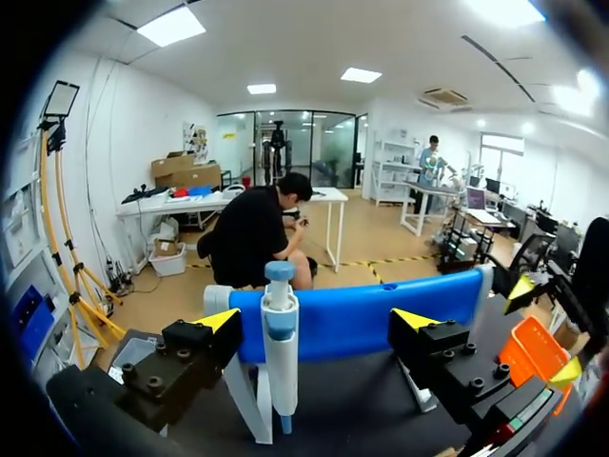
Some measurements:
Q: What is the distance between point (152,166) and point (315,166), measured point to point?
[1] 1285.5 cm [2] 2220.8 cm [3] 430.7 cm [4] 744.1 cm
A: 3
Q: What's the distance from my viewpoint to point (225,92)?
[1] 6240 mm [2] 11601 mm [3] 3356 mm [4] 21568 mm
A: 3
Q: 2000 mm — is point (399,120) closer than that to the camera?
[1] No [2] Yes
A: 1
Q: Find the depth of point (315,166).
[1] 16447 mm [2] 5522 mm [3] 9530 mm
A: 2
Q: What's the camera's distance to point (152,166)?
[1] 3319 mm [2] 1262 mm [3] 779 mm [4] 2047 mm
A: 4
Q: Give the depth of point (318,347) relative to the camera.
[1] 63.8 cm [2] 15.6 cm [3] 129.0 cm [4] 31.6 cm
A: 2
